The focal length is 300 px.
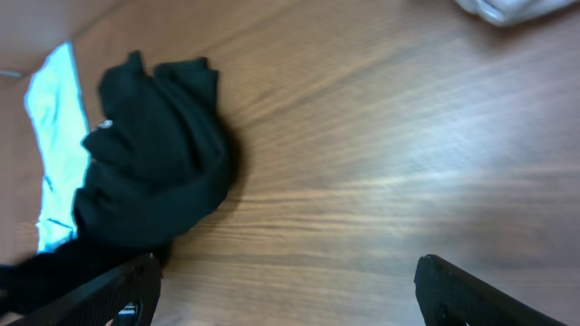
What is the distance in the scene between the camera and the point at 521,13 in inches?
7.98

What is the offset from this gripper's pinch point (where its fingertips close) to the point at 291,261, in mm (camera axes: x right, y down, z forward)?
(5, 77, 236)

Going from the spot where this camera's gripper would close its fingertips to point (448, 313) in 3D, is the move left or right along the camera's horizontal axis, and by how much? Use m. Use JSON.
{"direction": "right", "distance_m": 0.044}

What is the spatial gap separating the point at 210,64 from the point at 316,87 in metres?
0.172

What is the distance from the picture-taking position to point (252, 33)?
370 mm

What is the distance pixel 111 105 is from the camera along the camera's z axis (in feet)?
1.571

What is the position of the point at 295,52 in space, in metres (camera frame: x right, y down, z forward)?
(0.010, -0.124, 0.335)

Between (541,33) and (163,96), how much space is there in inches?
16.54

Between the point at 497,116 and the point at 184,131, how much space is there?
0.343 meters

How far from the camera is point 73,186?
578mm

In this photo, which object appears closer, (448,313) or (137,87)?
(448,313)

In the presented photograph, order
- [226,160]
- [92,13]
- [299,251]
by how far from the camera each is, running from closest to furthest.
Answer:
[299,251], [226,160], [92,13]

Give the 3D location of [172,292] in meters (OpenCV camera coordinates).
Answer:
(-0.170, 0.195, 0.433)

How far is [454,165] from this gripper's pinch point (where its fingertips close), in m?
0.214

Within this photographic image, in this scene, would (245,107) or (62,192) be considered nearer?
(245,107)

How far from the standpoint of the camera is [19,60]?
69.8 cm

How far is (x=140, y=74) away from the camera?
46.8 centimetres

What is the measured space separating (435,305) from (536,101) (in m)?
0.221

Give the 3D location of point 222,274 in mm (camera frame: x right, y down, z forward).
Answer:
(-85, 148, 383)

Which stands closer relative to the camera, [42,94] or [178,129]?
[178,129]

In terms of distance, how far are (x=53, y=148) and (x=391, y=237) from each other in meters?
0.712

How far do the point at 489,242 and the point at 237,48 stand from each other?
0.344 m

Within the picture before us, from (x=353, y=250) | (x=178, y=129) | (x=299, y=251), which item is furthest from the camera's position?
(x=178, y=129)

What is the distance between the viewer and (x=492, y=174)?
0.236 meters

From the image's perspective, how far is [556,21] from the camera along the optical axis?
0.218 m

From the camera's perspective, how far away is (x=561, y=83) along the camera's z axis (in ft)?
0.708

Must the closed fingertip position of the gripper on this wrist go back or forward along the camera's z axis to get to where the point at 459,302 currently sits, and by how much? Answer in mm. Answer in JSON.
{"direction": "back", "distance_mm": 23}
